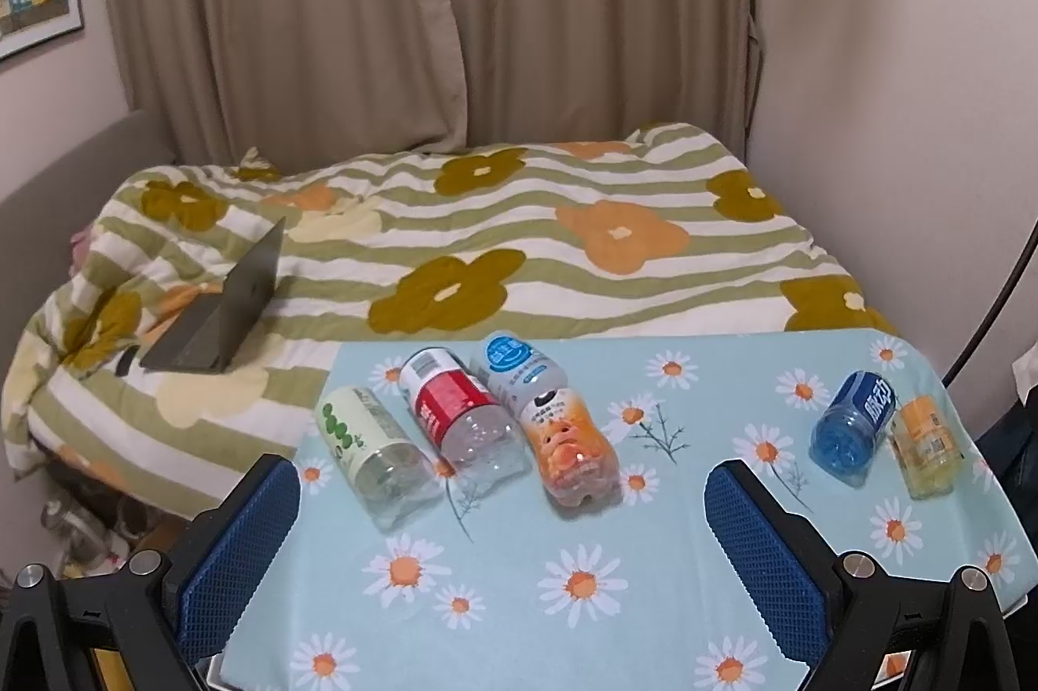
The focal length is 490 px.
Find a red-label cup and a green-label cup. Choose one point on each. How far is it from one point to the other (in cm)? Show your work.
Red-label cup: pixel (455, 409), depth ~ 38.0 cm
Green-label cup: pixel (367, 448), depth ~ 35.2 cm
Difference across the image ~ 7.1 cm
Depth difference = 38.0 - 35.2 = 2.8 cm
Straight-line distance = sqrt(difference across the image**2 + depth difference**2) = sqrt(7.1**2 + 2.8**2) = 7.6 cm
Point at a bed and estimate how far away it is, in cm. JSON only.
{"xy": [546, 251], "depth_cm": 92.8}
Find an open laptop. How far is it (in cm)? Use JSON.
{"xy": [226, 313], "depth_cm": 73.6}
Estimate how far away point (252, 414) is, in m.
0.723
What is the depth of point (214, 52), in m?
1.244
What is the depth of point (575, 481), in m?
0.338
